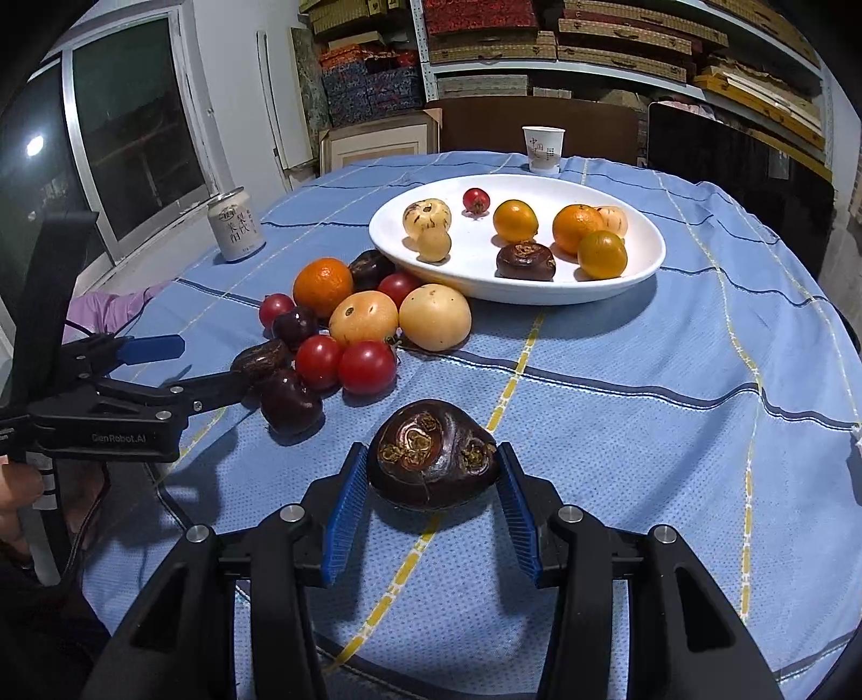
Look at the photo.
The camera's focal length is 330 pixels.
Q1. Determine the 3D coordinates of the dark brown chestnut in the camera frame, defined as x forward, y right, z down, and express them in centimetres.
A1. (10.9, 0.0, 3.0)

